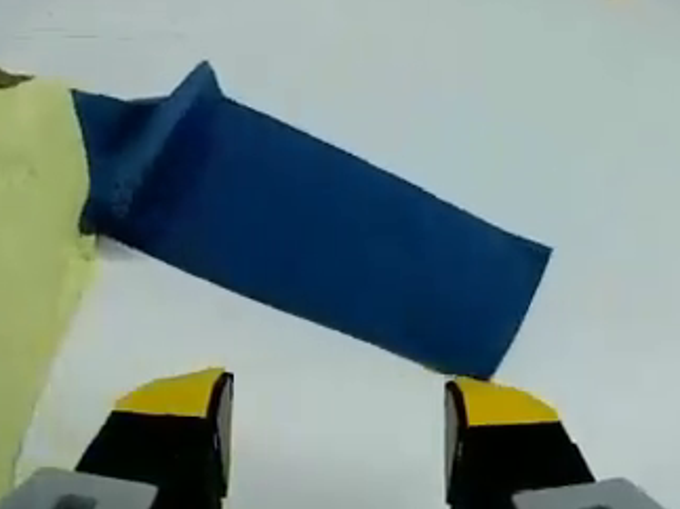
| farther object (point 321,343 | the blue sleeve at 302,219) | the blue sleeve at 302,219 |
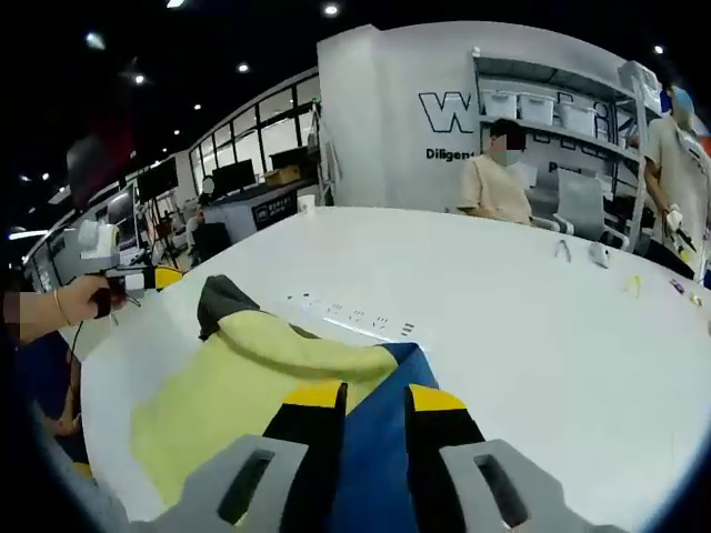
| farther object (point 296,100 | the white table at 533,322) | point 296,100 |
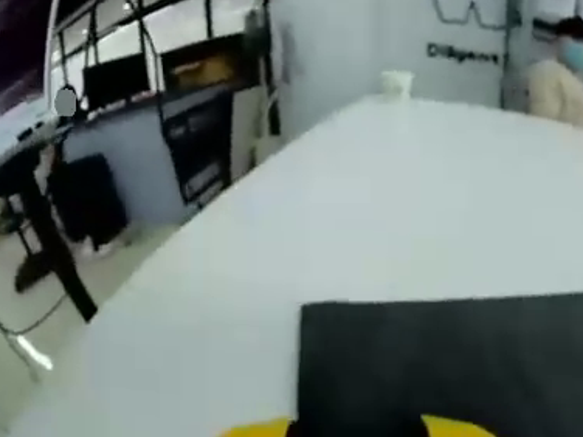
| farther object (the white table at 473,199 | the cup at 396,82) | the cup |
